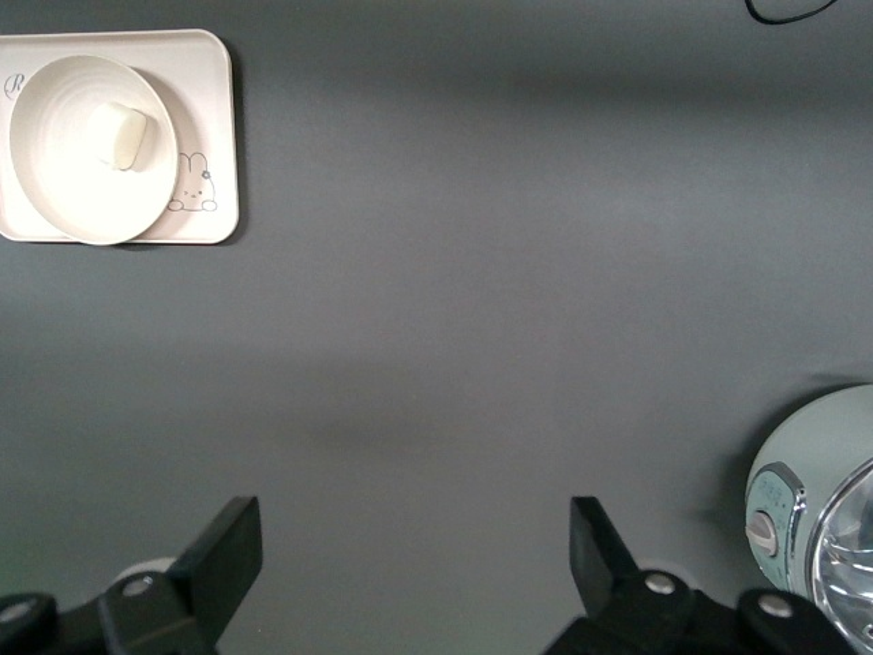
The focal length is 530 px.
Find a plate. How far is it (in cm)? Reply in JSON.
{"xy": [101, 205], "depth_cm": 59.5}
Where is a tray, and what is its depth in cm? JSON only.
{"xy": [183, 62], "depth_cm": 56.0}
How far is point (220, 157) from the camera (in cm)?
57.1
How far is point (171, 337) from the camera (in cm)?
62.0
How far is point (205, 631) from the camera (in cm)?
11.5
